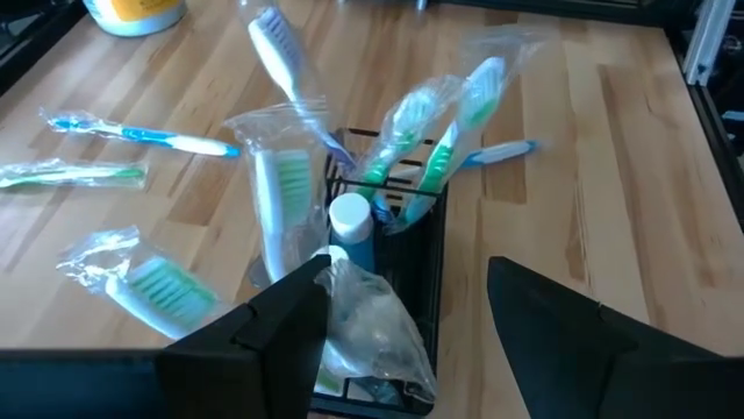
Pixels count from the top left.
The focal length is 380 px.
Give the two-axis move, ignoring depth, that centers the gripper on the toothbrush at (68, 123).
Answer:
Left 315 millimeters / up 12 millimeters
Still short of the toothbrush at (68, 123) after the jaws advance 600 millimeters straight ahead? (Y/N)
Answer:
N
